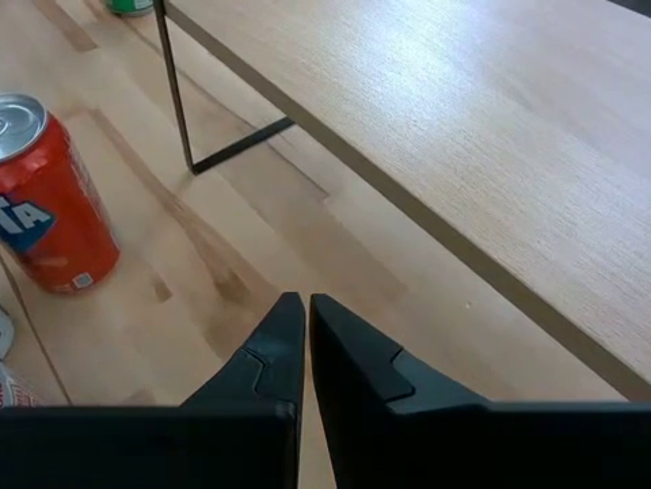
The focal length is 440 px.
- left or right for the red can @ (25, 190)
- Left
- Tell me how the hand must move, in its own frame, to be at the thin black shelf post @ (174, 82).
- Left by 77 millimeters, then up by 51 millimeters, then forward by 219 millimeters
- Need depth of the red can @ (25, 190) from the camera.
- 221 millimeters
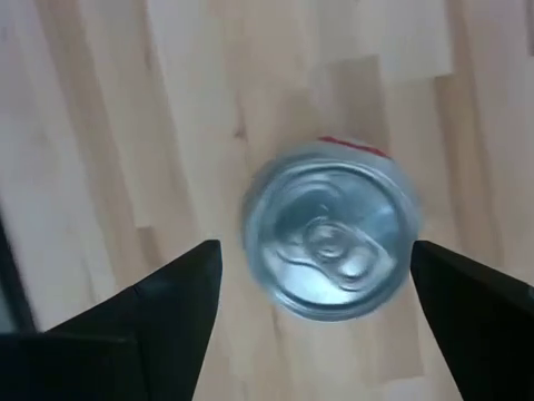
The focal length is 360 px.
- Tell me how the hand must move, in its own frame, to be at the silver can @ (329, 233).
- Right by 1 millimeter, then up by 6 millimeters, then forward by 6 millimeters
